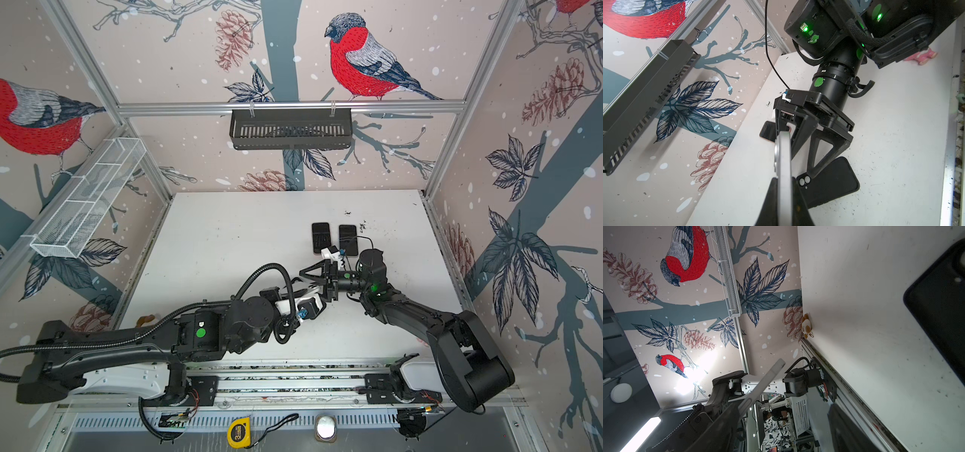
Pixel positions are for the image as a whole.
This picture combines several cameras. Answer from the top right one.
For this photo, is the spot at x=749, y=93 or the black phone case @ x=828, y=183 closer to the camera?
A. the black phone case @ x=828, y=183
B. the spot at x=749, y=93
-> A
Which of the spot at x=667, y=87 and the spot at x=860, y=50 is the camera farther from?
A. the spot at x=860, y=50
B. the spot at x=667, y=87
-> B
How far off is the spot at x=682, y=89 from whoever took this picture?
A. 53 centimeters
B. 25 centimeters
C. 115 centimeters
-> A
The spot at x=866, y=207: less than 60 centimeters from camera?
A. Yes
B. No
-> A
